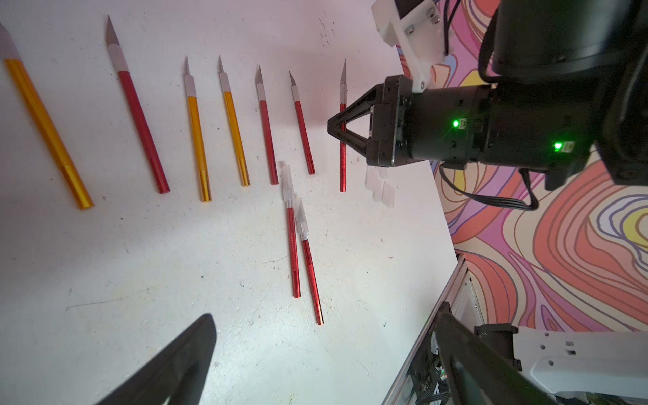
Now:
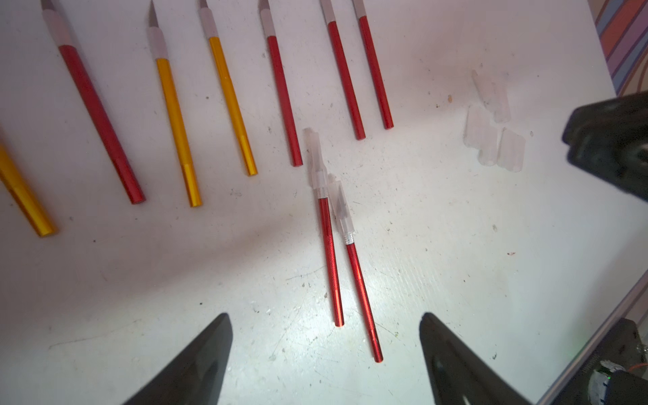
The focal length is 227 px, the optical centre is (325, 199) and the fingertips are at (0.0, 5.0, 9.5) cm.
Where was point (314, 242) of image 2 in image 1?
[282, 237]
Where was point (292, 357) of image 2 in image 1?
[264, 322]
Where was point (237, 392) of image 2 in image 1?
[223, 350]
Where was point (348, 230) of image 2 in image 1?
[304, 231]
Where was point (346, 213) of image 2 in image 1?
[304, 219]
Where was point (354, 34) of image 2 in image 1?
[309, 111]
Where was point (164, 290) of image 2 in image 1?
[174, 264]
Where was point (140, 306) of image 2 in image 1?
[154, 276]
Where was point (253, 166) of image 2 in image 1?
[247, 179]
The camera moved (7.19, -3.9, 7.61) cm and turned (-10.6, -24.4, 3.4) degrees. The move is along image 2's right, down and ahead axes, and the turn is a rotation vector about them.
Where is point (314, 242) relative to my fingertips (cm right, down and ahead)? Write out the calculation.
Same point in image 1: (282, 237)
Lens distortion: small
Without the rotation = (282, 237) rotated by (10.6, 24.4, -3.4) degrees = (381, 194)
Disparity in x = 381 − 314 = 67 px
Pixels from centre = 381 − 325 = 56 px
Depth = (focal length × move right − pixels from centre × move ahead) ÷ disparity = (227 × 7.19 − 56 × 7.61) ÷ 67 = (1632.13 − 426.16) ÷ 67 = 1205.97 ÷ 67 = 18.0 cm
Right of the camera ≈ -0.8 cm
Down from the camera ≈ 3.2 cm
Offset = (right, down, depth) − fingertips = (-0.8, 3.2, 18.0) − (0.0, 5.0, 9.5) = (-0.8, -1.8, 8.5) cm
If I closed now, would that point be between the fingertips? no
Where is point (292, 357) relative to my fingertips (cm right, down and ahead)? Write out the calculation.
Same point in image 1: (264, 322)
Lens distortion: small
Without the rotation = (264, 322) rotated by (10.6, 24.4, -3.4) degrees = (369, 271)
Disparity in y = 271 − 357 = -86 px
Pixels from centre = 271 − 199 = 72 px
Depth = (focal length × move down − pixels from centre × move ahead) ÷ disparity = (227 × (-3.9) − 72 × 7.61) ÷ (-86) = (-885.3 − 547.92) ÷ (-86) = -1433.22 ÷ (-86) = 16.7 cm
Right of the camera ≈ -2.4 cm
Down from the camera ≈ 11.0 cm
Offset = (right, down, depth) − fingertips = (-2.4, 11.0, 16.7) − (0.0, 5.0, 9.5) = (-2.4, 6.0, 7.2) cm
If I closed now, would that point be between the fingertips? no
